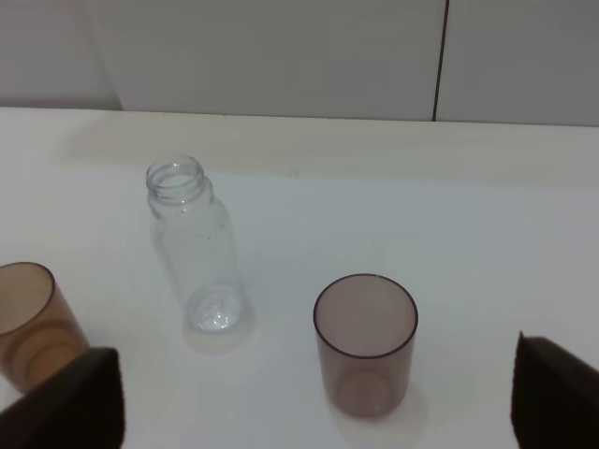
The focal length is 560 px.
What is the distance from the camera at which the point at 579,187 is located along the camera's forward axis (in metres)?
0.573

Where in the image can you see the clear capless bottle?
(198, 249)

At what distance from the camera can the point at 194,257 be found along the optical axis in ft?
1.406

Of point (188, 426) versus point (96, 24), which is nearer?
point (188, 426)

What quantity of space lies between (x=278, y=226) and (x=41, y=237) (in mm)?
246

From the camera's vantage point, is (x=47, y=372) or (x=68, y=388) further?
(x=47, y=372)

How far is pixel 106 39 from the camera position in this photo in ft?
2.175

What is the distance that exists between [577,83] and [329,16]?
27.5cm

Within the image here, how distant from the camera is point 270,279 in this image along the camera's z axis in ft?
1.714

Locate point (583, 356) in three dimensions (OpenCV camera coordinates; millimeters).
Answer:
(222, 99, 441)

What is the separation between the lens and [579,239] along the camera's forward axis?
525mm

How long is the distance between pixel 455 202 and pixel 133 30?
40.7cm

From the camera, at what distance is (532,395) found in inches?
4.04

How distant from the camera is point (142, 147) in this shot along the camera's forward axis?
684 mm

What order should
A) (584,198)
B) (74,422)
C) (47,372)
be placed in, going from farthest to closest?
(584,198) → (47,372) → (74,422)

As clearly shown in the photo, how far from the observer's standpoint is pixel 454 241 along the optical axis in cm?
53.6

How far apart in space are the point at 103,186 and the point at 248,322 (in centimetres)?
26.4

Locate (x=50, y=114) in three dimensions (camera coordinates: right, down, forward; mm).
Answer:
(-327, -150, 752)
